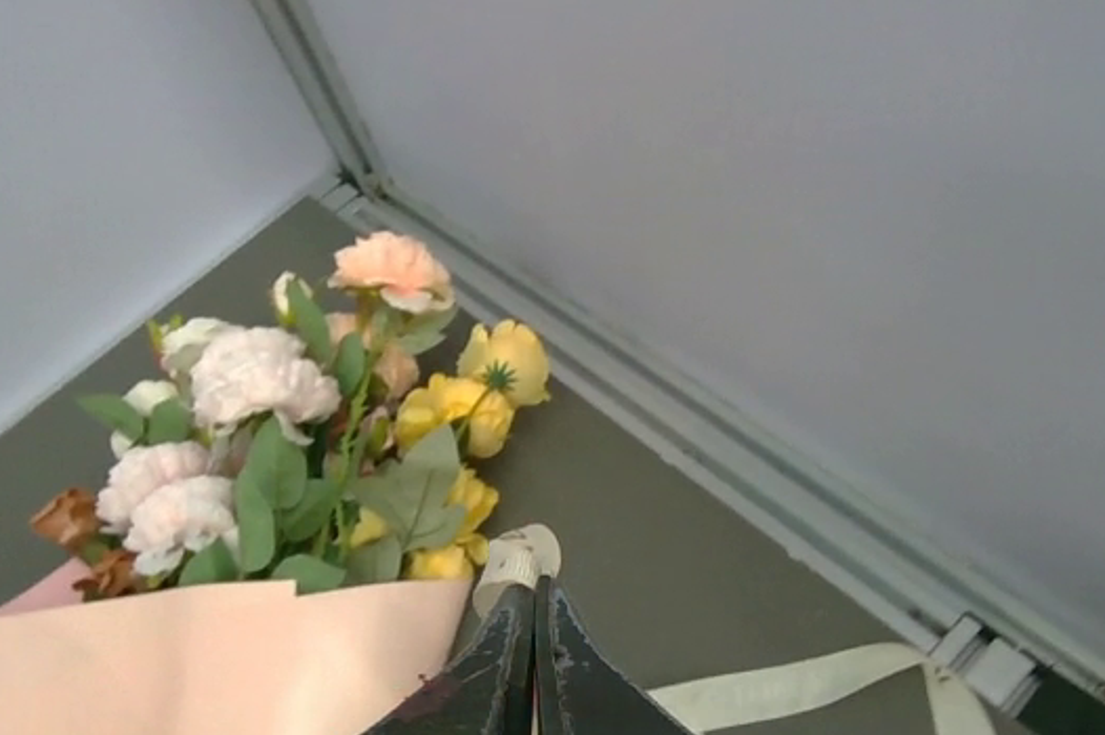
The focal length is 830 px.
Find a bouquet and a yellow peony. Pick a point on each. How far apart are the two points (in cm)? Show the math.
Bouquet: at (293, 463), depth ≈ 44.8 cm
Yellow peony: at (503, 358), depth ≈ 48.0 cm
Gap across the image ≈ 12.9 cm
Depth gap = 48.0 - 44.8 = 3.2 cm
Total distance = √(gap across the image² + depth gap²) = √(12.9² + 3.2²) = 13.3 cm
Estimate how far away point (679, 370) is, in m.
0.560
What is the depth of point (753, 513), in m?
0.471
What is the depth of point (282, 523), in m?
0.440
